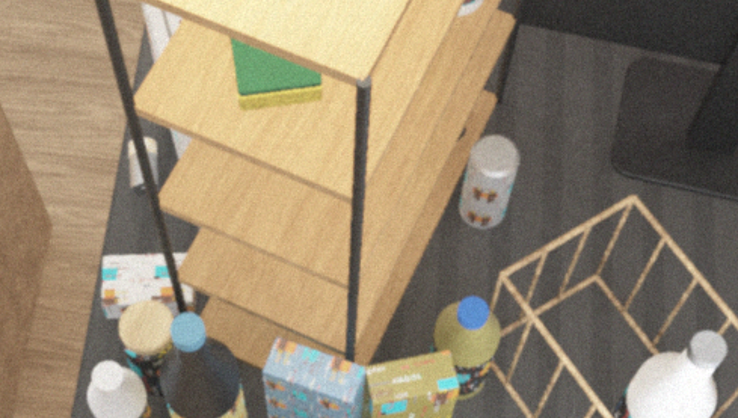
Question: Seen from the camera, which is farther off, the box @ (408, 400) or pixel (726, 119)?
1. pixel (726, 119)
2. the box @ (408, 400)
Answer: 1

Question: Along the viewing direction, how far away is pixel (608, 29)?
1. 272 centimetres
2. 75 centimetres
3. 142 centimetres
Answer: 3

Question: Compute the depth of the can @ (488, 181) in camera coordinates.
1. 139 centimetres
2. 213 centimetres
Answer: 1

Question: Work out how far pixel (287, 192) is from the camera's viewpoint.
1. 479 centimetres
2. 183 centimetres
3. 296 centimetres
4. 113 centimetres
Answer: 4

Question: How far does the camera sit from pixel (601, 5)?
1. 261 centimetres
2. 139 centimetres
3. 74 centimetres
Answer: 2

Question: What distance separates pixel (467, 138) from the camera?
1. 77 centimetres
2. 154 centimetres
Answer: 2

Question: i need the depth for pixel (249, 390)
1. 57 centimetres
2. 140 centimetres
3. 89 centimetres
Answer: 2

